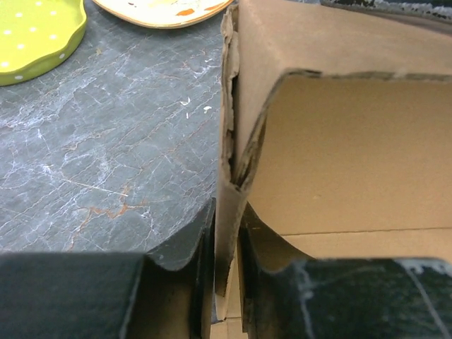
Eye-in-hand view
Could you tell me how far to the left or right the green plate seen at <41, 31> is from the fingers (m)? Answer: Left: 0.218m.
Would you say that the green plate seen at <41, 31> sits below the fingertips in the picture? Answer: No.
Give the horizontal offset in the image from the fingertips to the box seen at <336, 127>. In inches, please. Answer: Right: 2.3in.
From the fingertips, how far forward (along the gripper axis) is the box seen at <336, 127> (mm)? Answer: 32mm.
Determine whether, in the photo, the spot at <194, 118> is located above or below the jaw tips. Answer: Above.
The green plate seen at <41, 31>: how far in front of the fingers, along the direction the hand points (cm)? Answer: 24.8cm.
